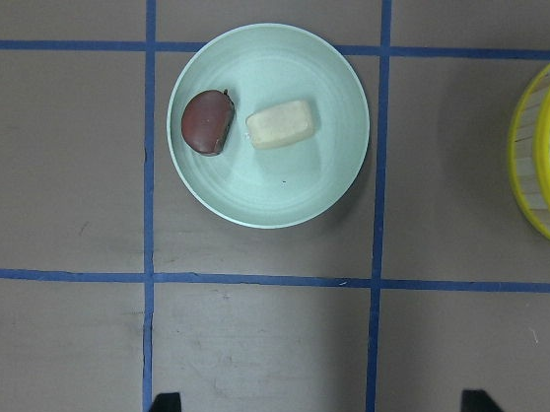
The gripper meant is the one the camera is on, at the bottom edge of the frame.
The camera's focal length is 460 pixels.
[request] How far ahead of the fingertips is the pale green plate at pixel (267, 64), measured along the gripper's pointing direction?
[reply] 32.8 centimetres.
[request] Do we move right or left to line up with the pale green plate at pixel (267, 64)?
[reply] That's left.
